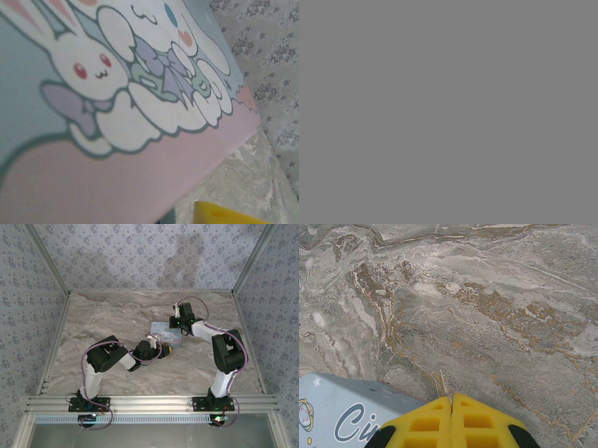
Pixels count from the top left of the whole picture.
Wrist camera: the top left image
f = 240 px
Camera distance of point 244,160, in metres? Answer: Depth: 0.312 m.
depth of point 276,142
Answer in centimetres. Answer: 53.6 cm, roughly.
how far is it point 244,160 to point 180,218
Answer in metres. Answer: Around 0.190 m.
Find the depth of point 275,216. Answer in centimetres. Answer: I'd say 31.3 cm.
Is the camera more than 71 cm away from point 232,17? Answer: No.
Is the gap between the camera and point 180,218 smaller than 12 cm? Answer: No.
